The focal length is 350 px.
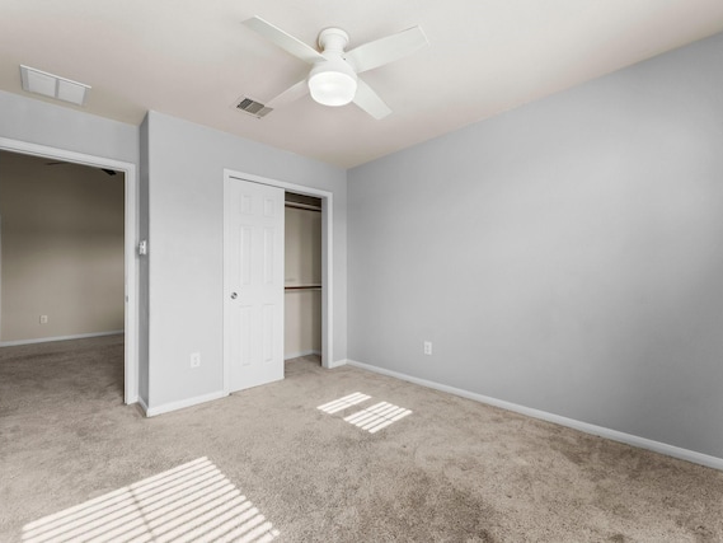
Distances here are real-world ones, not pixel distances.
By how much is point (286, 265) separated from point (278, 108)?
223cm

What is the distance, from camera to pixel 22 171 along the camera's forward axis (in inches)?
198

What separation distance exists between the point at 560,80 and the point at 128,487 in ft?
11.8

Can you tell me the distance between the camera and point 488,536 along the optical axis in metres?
1.48

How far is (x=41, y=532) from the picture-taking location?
1.41 m

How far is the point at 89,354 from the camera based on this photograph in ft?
14.8

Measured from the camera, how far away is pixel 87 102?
247 centimetres

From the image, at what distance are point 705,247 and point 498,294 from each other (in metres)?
1.22

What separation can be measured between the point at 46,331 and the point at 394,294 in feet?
18.4

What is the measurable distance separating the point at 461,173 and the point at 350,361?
8.11ft

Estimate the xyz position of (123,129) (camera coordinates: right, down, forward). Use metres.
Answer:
(-2.01, -1.20, 2.84)

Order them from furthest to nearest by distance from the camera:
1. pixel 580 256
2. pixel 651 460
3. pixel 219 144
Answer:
pixel 219 144, pixel 580 256, pixel 651 460

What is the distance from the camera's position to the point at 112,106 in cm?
254

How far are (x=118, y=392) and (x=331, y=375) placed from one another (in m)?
2.01

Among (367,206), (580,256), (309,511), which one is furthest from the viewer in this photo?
(367,206)

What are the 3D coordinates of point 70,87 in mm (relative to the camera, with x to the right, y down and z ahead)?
(-1974, -1248, 2255)

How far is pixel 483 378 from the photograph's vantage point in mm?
2998

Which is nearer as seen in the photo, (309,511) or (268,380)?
(309,511)

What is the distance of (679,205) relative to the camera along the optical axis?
2.13 meters

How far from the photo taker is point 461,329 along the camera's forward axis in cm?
314

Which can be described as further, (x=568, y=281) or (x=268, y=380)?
(x=268, y=380)

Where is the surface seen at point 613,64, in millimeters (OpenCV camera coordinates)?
(1571, -1299, 2252)

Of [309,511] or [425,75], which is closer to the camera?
[309,511]
